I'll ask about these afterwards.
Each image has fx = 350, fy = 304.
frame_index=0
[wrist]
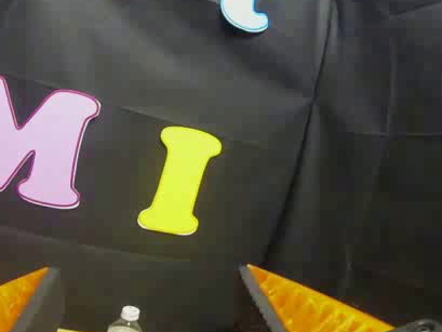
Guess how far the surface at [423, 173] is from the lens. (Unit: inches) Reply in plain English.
Approximately 26.6 inches.

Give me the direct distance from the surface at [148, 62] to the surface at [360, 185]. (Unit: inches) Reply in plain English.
24.3 inches

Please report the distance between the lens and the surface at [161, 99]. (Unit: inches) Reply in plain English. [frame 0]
32.4 inches, roughly.

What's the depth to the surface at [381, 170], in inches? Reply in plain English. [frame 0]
Around 30.4 inches.

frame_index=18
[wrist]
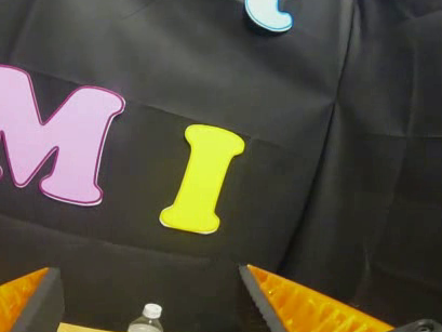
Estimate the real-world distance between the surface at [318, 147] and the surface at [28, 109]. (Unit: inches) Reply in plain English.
Just about 30.0 inches.

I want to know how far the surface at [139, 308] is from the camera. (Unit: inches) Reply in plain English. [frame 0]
Around 32.2 inches.

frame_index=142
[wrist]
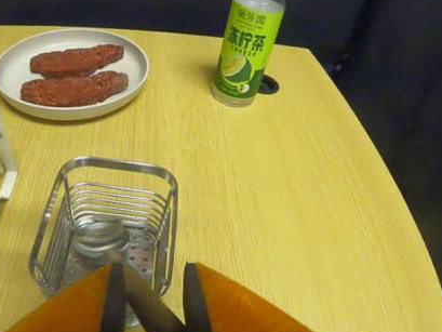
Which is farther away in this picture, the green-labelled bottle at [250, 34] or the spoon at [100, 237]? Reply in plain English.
The more distant is the green-labelled bottle.

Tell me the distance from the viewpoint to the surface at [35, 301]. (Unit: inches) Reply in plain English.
Its depth is about 8.1 inches.

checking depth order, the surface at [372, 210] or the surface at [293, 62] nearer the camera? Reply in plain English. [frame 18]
The surface at [372, 210] is nearer the lens.

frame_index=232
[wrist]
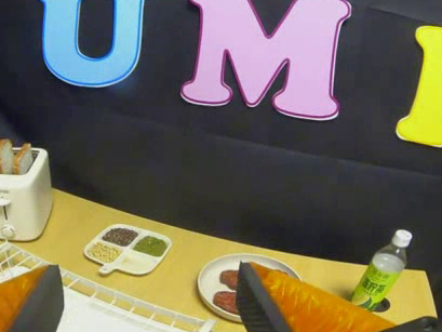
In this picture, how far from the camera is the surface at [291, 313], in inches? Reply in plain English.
I'd estimate 4.4 inches.

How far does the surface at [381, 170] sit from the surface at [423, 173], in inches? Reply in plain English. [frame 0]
Approximately 4.5 inches.

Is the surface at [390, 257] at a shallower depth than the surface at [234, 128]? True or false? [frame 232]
True.

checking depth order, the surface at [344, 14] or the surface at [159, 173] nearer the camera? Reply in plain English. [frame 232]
The closer one is the surface at [344, 14].

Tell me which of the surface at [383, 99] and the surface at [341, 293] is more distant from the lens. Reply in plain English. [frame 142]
The surface at [383, 99], I'd say.

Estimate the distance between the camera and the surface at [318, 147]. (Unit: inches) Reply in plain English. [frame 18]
38.6 inches.

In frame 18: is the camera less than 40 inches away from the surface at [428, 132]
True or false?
True.

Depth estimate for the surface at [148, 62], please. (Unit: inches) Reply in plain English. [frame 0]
I'd say 31.9 inches.

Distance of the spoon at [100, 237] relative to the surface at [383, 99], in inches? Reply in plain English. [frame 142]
Somewhere around 30.6 inches.

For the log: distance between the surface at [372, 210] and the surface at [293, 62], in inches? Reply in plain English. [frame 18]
approx 19.7 inches

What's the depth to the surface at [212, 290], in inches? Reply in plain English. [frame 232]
The depth is 23.3 inches.

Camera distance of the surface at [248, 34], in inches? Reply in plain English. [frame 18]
Estimated at 35.1 inches.

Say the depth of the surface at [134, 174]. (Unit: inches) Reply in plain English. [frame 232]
The surface at [134, 174] sits about 34.2 inches away.

